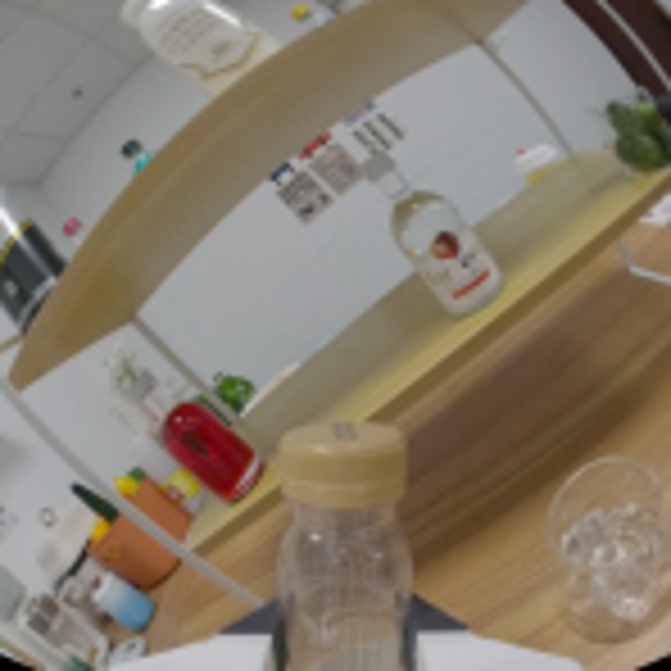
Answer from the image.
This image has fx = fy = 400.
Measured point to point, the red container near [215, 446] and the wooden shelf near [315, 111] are 241 mm apart.
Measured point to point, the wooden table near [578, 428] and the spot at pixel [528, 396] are 83 mm apart.
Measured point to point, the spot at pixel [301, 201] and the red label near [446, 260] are 1864 mm apart.
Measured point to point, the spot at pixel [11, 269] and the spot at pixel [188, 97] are 2116 mm apart.
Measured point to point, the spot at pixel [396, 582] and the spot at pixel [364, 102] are 374 mm apart.
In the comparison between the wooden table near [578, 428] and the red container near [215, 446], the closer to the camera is the red container.
